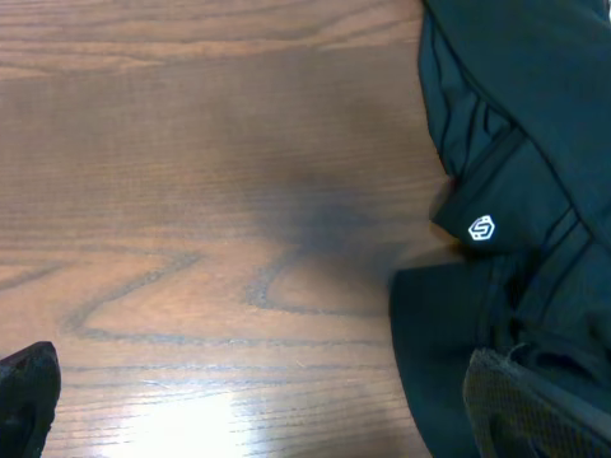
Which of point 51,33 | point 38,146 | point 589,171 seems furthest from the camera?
point 51,33

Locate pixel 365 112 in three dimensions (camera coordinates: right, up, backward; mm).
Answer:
(50, 98, -353)

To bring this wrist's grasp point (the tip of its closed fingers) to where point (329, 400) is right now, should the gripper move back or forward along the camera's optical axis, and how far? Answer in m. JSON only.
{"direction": "forward", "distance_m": 0.197}

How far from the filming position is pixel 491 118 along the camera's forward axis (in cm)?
32.1

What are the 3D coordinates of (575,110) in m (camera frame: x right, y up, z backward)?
(0.178, 0.079, -0.291)

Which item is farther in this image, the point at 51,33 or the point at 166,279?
the point at 51,33

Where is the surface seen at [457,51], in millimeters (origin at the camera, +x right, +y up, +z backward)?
(121, 142, -343)

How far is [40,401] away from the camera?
8.3 centimetres

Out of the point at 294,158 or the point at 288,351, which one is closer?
the point at 288,351

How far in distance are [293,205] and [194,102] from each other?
0.127 meters

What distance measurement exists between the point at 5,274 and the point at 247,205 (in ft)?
0.650

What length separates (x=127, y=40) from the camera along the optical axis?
1.189 feet

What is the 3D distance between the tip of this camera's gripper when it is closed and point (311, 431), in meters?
0.218

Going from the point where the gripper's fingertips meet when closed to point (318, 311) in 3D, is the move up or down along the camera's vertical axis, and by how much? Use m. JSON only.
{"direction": "down", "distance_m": 0.026}

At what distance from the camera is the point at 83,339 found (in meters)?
0.291

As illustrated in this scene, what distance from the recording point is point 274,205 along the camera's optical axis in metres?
0.327

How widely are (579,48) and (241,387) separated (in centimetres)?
35.3

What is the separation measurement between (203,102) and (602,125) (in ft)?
0.946

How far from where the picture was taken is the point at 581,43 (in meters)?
0.333

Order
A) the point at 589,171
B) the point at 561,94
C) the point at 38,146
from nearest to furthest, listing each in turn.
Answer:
the point at 589,171, the point at 561,94, the point at 38,146

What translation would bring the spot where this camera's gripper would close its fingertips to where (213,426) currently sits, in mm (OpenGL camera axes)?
(-54, -103, -187)

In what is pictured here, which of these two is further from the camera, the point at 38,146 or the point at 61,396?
the point at 38,146

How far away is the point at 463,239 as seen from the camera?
0.316 metres

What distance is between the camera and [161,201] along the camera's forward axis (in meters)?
0.323

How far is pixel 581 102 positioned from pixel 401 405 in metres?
0.237

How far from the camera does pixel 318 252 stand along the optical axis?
31.8 cm

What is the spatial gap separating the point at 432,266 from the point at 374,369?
8.7 cm
